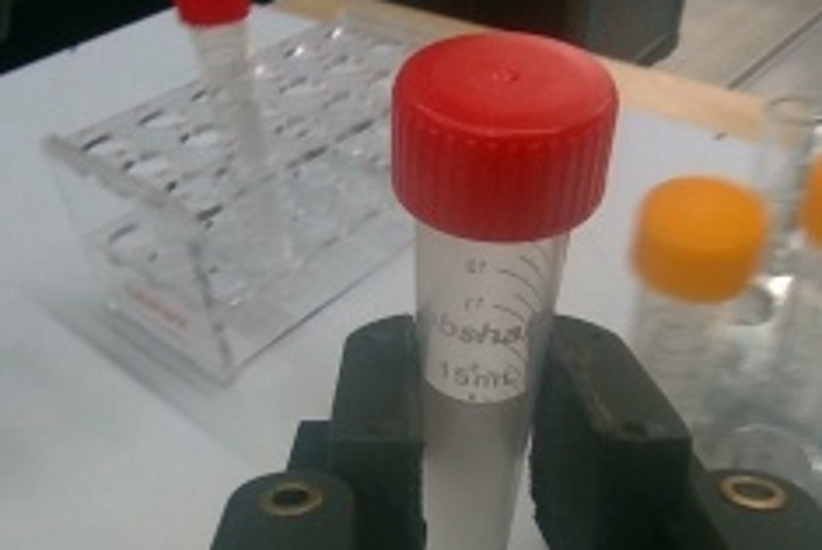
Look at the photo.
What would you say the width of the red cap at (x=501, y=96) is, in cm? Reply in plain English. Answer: The red cap at (x=501, y=96) has a width of 1.9 centimetres.
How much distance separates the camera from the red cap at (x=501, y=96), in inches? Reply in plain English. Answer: The depth of the red cap at (x=501, y=96) is 2.6 inches.
